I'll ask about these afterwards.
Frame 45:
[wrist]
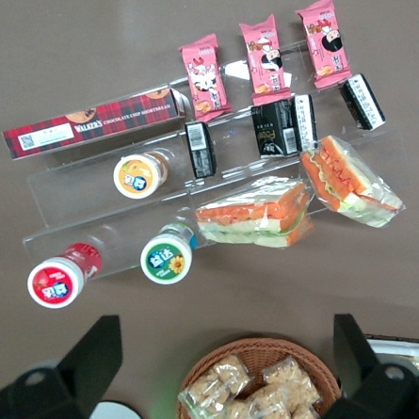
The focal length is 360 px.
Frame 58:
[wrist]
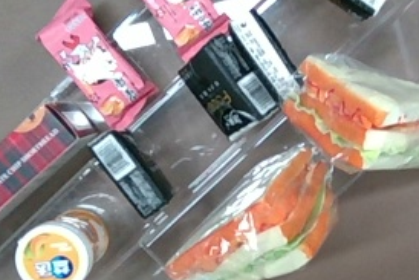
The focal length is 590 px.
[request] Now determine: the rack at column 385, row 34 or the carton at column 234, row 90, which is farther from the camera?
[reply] the rack
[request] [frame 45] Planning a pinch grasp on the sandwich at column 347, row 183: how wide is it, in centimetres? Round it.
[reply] roughly 7 cm
